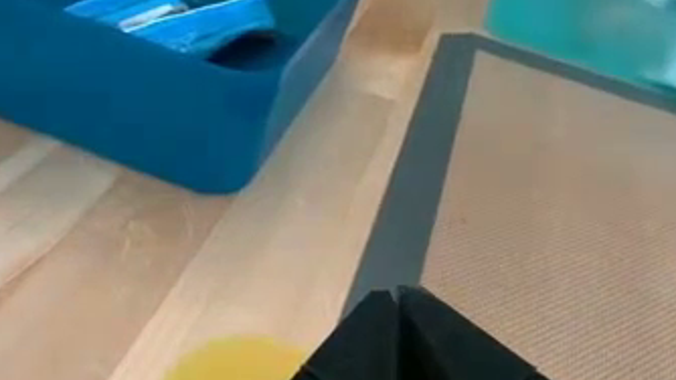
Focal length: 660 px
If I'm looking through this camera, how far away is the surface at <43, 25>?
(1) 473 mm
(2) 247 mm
2
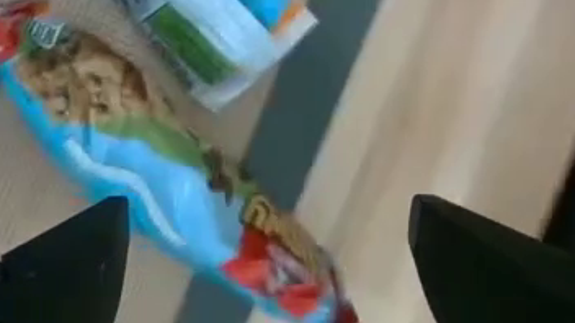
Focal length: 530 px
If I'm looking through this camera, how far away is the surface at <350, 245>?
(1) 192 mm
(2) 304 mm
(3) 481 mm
1
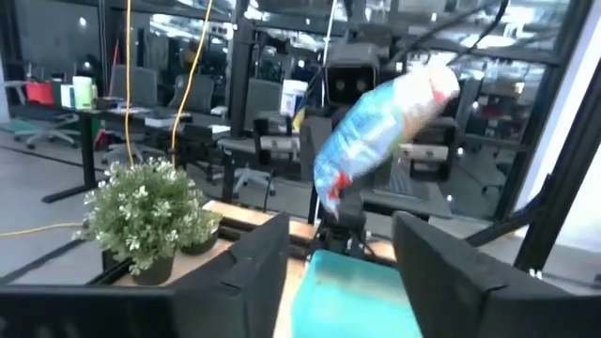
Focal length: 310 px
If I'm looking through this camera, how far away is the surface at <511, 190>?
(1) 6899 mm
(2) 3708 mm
2
